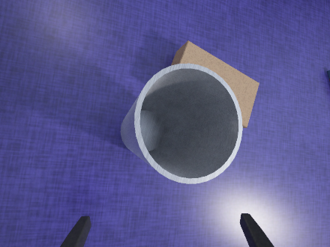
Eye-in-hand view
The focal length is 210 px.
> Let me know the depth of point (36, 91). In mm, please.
around 194 millimeters
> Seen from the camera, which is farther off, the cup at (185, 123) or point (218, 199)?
point (218, 199)
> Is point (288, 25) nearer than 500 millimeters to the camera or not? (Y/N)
Y
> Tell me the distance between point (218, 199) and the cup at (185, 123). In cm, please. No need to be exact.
around 11 centimeters
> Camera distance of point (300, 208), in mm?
around 296 millimeters
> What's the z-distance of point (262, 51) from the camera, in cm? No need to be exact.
around 30 centimeters
